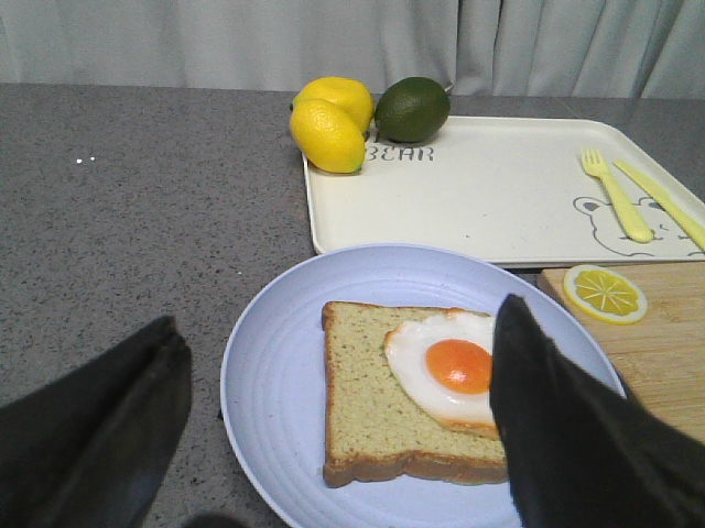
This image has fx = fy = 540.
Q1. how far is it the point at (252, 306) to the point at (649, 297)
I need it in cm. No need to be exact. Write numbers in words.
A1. twenty-eight centimetres

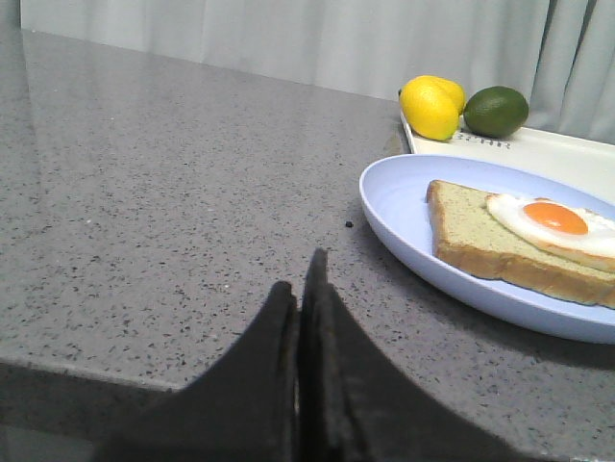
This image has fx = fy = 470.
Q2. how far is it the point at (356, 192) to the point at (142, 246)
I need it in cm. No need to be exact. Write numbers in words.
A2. nineteen centimetres

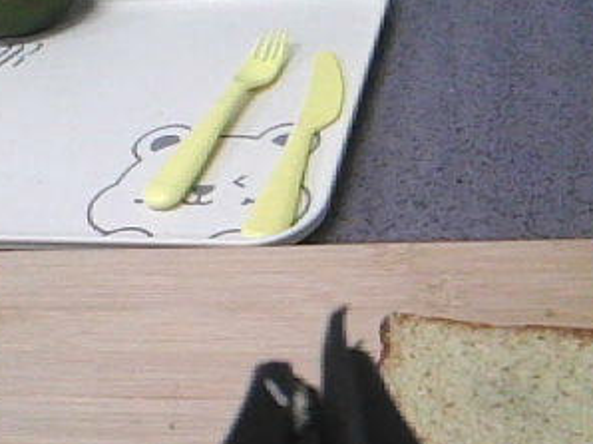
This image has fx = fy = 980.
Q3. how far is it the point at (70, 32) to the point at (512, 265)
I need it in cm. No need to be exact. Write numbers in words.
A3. thirty-eight centimetres

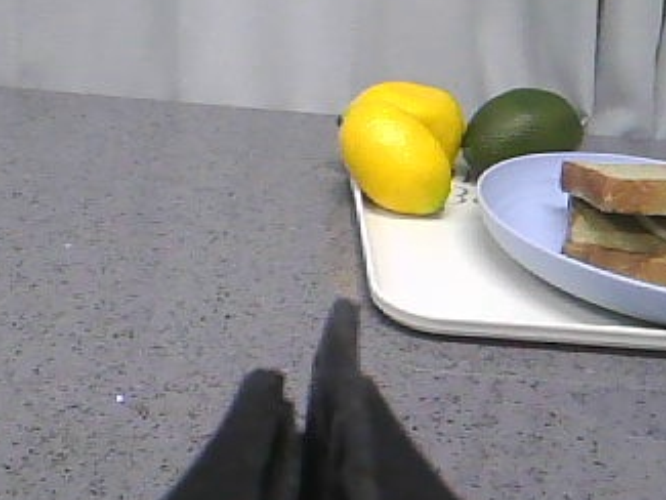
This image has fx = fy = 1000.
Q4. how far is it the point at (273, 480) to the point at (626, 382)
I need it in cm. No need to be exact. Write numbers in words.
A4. forty-one centimetres

